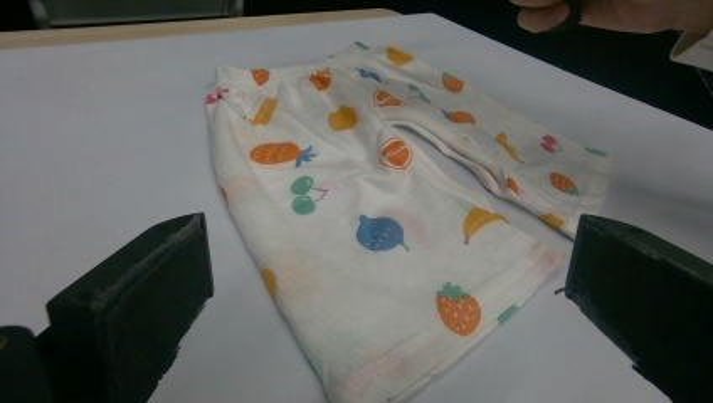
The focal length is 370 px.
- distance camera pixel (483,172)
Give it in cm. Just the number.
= 27.4
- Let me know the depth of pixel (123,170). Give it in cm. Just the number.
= 21.5
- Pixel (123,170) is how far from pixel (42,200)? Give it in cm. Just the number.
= 4.1
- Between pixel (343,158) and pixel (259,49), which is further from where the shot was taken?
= pixel (259,49)
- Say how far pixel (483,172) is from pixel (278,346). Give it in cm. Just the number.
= 19.5
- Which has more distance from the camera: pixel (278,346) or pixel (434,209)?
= pixel (434,209)
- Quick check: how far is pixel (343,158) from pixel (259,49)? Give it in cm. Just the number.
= 20.1
